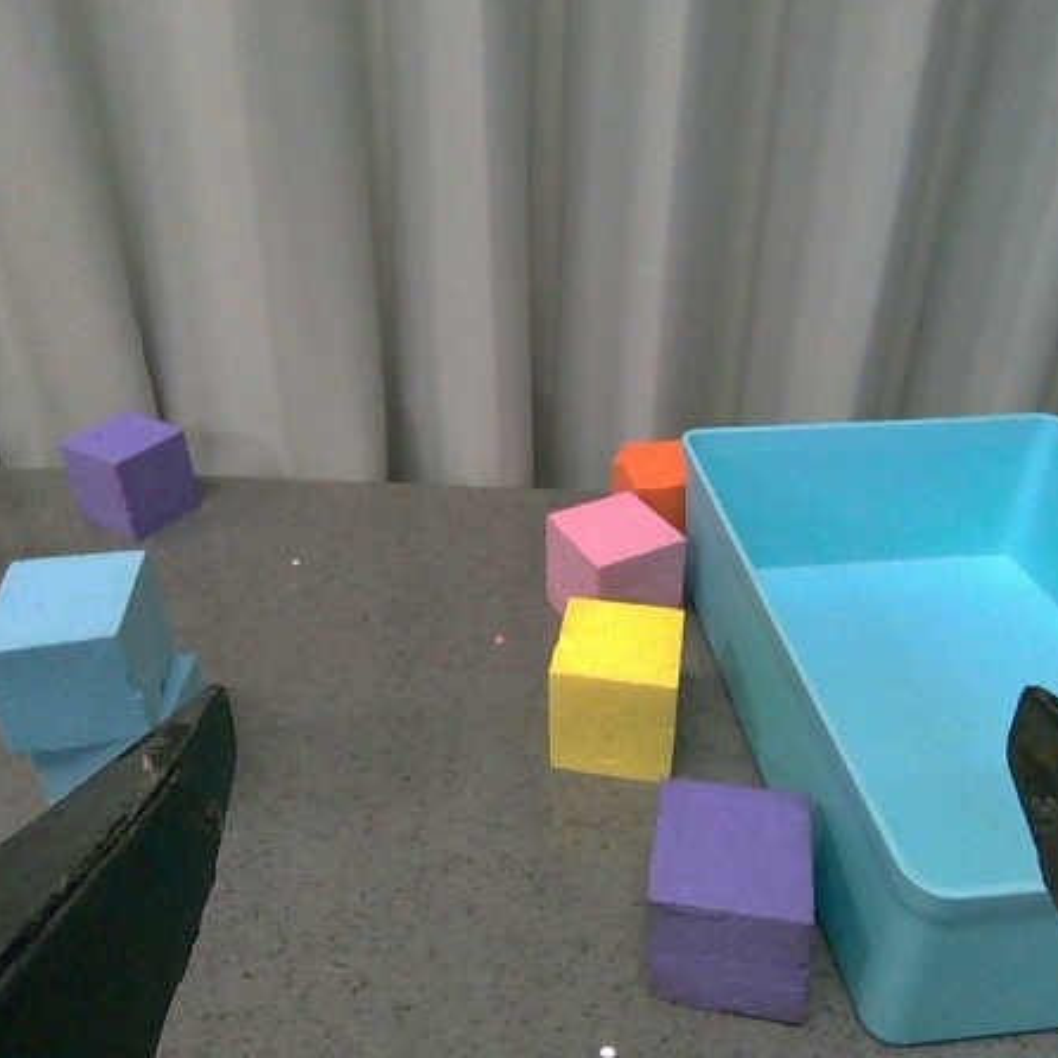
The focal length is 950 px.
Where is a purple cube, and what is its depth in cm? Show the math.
Location: (731, 855)
Opposite edges: (723, 1009), (739, 789)
Span in the image = √((739 - 723)² + (1009 - 789)²) = 221 px
Real span ≈ 8.1 cm
Depth = focal length · real span / span in the image = 950 · 8.1 / 221 = 34.8 cm
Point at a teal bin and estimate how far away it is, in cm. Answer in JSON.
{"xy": [895, 572], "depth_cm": 60.8}
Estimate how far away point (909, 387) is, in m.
0.723
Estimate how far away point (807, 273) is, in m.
0.666
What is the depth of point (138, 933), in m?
0.079
